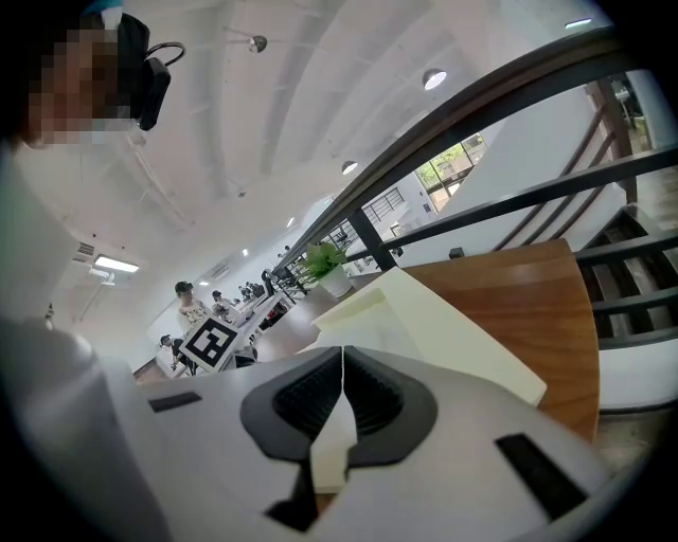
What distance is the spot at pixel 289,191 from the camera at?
About 4.279 metres
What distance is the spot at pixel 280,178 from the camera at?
About 4.068 metres
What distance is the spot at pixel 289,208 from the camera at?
About 4.393 metres
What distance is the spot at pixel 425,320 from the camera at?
About 0.169 metres
